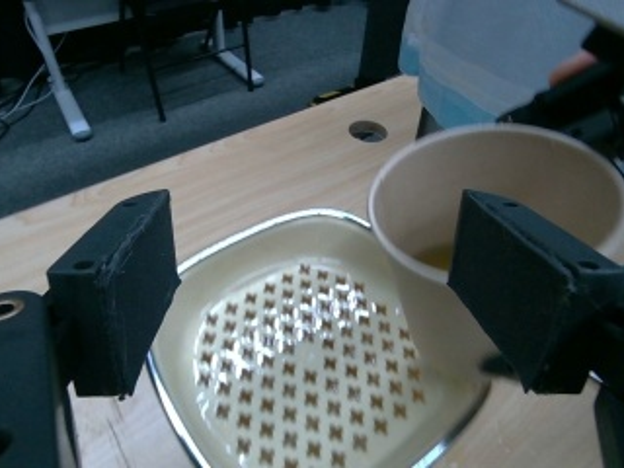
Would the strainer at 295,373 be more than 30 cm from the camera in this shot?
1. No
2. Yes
1

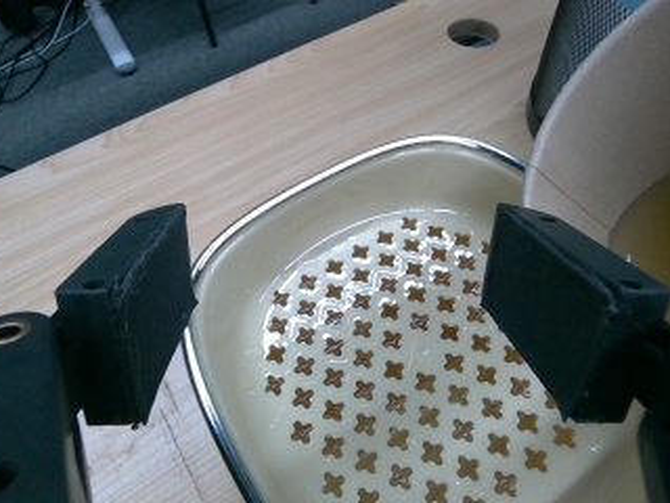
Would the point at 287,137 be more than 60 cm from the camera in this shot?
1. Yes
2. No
2

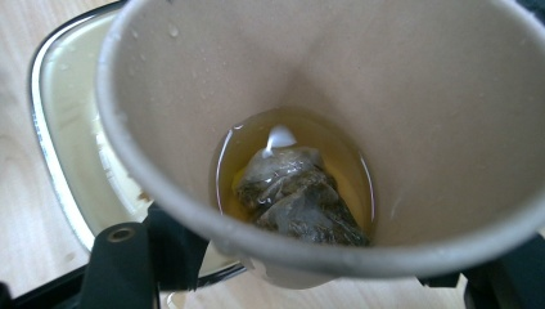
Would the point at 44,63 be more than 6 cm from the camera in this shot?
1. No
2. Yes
2

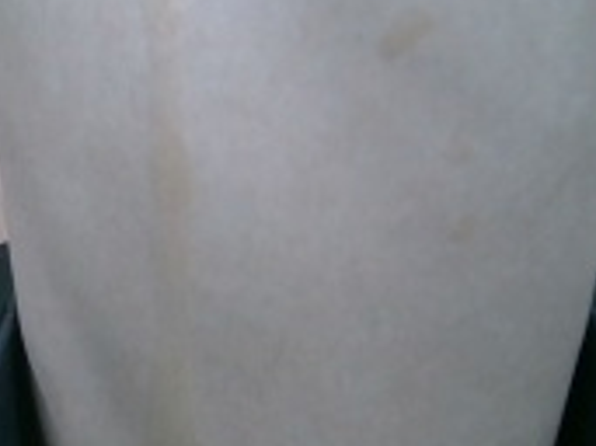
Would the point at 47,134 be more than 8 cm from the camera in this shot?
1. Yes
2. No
2

